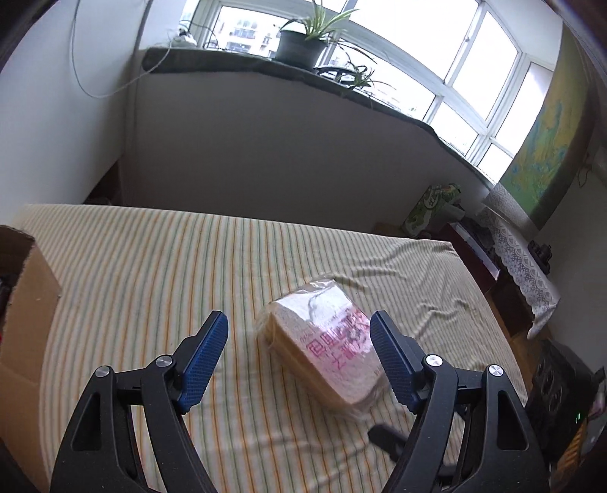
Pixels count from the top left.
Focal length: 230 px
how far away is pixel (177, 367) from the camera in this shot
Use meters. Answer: 0.069 meters, roughly.
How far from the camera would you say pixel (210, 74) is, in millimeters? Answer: Maybe 421 millimeters.
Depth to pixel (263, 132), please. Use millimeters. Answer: Approximately 570 millimeters.
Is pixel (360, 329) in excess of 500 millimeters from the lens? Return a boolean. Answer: False
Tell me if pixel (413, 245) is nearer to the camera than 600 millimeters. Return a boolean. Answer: True
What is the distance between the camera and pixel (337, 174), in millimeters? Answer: I'd say 718 millimeters.
